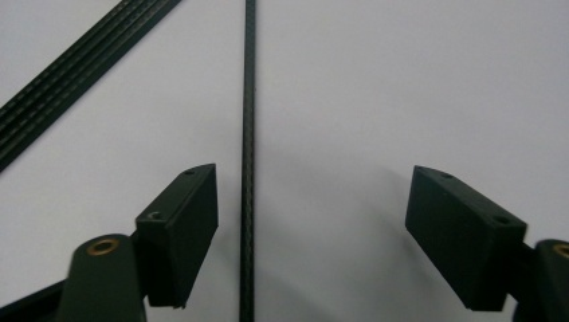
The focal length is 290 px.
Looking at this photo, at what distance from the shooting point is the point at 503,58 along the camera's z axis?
14.9 centimetres

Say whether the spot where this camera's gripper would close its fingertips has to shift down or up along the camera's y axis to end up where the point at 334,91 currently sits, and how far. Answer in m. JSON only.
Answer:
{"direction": "up", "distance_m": 0.040}

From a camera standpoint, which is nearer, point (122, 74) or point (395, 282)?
point (395, 282)

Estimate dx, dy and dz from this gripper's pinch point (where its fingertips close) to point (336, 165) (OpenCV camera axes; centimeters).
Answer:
(1.3, -0.4, 1.2)

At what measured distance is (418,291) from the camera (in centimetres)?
10.4

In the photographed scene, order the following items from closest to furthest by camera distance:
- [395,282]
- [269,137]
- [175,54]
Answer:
[395,282] → [269,137] → [175,54]

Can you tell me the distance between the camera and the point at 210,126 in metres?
0.13

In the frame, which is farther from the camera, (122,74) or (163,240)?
(122,74)

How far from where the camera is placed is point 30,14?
0.16 metres

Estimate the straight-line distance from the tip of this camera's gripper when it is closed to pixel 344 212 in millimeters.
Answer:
21

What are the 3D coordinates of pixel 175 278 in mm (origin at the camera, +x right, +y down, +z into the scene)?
(-24, 26, 63)

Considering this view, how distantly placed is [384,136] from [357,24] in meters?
0.07

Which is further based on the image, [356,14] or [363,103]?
[356,14]

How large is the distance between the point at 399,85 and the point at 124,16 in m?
0.15

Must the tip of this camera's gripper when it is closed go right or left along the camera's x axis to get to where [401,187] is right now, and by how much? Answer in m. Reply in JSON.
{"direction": "right", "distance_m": 0.040}

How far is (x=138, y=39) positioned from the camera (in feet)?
0.50

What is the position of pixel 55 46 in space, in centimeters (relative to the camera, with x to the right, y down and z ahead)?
(-12.0, -6.0, 15.2)

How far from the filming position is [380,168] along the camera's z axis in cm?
12.4

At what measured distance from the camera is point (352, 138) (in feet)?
0.42

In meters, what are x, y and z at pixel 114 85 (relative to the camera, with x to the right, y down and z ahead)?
(-0.083, -0.037, 0.142)

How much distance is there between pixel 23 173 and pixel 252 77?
107 millimetres

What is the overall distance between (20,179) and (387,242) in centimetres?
15.1

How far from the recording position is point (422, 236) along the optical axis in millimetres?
86

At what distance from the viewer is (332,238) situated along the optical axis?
112 mm

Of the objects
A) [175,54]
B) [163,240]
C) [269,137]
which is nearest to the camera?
[163,240]

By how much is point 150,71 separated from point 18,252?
0.09 metres

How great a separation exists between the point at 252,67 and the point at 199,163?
0.183ft
